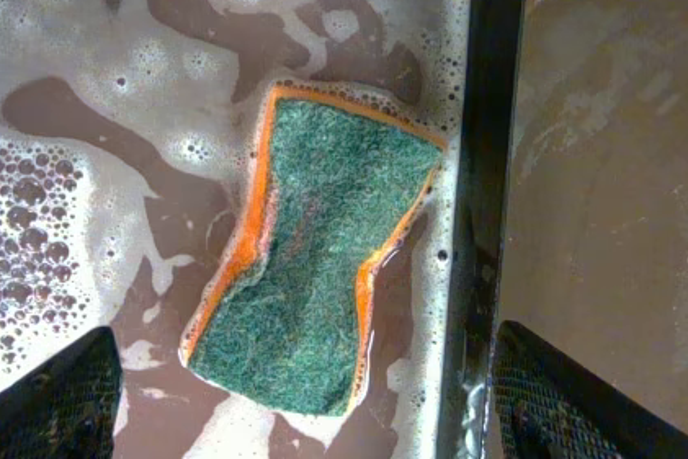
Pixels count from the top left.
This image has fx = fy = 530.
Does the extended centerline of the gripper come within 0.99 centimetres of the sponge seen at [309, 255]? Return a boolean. False
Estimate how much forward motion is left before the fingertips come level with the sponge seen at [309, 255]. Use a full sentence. The axial distance from the jaws to the sponge seen at [309, 255] is 58 millimetres.
